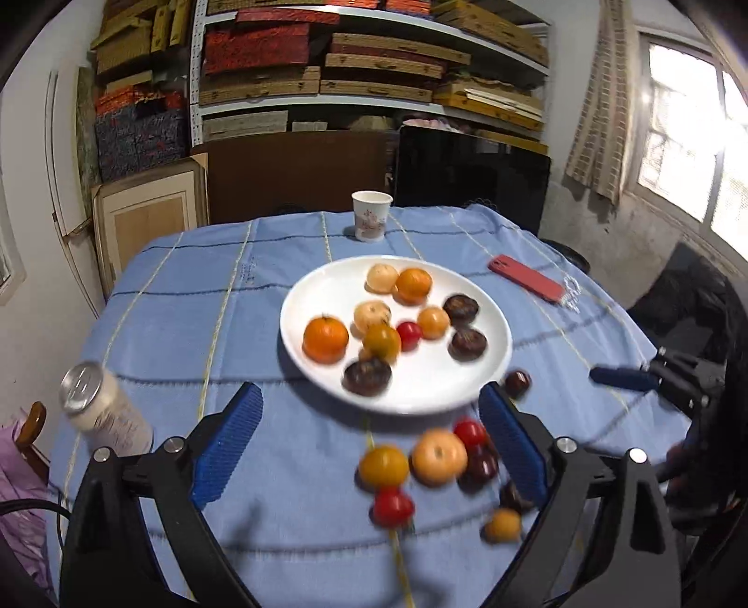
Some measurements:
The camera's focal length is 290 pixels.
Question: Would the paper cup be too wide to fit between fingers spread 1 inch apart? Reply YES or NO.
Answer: YES.

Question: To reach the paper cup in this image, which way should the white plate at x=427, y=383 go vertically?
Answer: Up.

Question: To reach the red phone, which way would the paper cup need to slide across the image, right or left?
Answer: Right.

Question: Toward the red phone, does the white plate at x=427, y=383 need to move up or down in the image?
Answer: Up.

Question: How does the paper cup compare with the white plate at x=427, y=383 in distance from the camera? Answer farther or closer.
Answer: Farther.

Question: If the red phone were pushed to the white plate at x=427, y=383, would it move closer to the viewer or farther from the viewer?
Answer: Closer.

